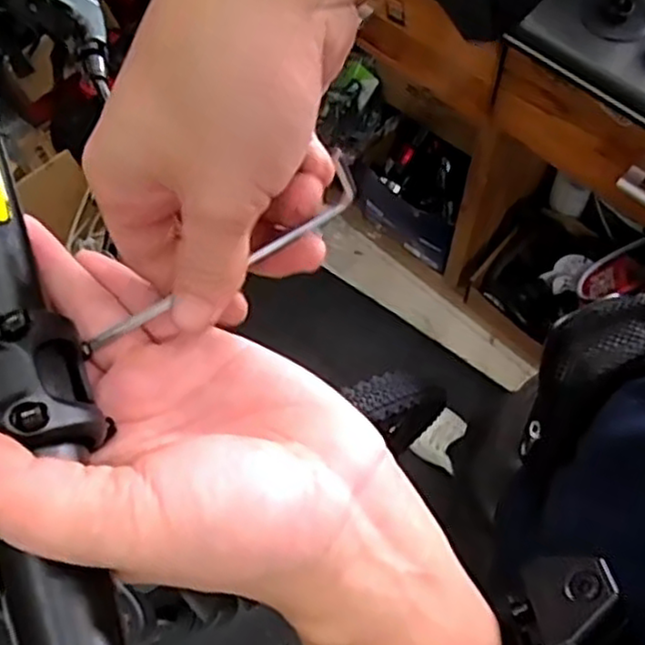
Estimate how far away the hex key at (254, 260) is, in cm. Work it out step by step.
Opposite edges: (88, 357), (344, 166)
True size ~ 10.7 cm
Size in pixels = sqrt((344 - 88)**2 + (357 - 166)**2) = 319 px
Focal length ~ 710 px
Distance = focal length * true size / size in pixels = 710 * 10.7 / 319 = 23.8 cm
